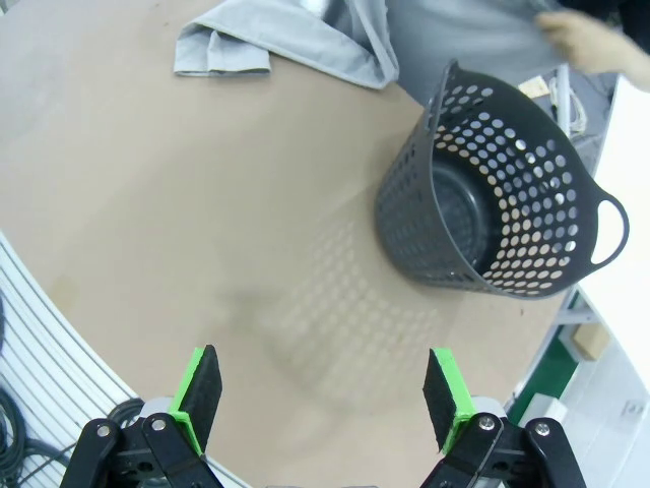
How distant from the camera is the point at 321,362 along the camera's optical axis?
0.449 m

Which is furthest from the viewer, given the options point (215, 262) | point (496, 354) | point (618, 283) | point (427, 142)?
point (618, 283)

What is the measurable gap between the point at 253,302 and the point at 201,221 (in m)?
0.121

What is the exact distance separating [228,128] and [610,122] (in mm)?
931

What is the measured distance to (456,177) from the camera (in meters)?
0.518

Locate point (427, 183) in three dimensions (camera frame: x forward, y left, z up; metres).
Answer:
(0.300, -0.087, 0.059)

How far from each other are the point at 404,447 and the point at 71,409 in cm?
52.4

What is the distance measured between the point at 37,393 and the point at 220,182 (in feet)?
1.582

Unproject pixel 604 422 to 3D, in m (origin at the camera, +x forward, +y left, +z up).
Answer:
(1.241, -1.333, -0.807)

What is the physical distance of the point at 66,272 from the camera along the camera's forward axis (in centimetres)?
39.3

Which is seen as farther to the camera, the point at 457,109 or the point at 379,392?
the point at 379,392

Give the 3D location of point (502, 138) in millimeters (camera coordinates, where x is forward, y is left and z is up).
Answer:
(407, -221, 142)

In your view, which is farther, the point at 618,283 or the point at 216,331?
the point at 618,283

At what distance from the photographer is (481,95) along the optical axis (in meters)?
0.352

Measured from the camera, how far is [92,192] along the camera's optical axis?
0.416 m

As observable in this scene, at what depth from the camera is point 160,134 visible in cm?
44.8

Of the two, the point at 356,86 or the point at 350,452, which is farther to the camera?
the point at 356,86

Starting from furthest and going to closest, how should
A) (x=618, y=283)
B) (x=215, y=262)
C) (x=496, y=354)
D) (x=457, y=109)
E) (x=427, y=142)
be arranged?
(x=618, y=283) > (x=496, y=354) > (x=215, y=262) > (x=457, y=109) > (x=427, y=142)

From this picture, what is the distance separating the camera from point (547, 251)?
15.37 inches

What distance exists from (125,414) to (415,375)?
439mm

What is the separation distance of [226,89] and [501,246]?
0.454m

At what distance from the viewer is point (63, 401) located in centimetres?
45.9

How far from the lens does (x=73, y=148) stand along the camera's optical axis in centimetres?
41.7
